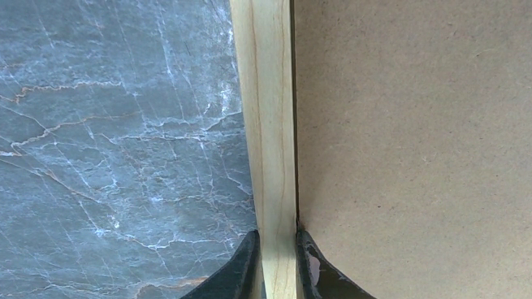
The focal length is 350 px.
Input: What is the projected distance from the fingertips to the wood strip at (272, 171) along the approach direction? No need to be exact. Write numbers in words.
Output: one centimetre
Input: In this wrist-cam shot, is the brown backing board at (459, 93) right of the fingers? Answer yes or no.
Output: yes
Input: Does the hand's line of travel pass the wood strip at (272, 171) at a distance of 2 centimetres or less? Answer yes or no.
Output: no
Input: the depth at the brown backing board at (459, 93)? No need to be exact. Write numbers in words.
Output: eleven centimetres
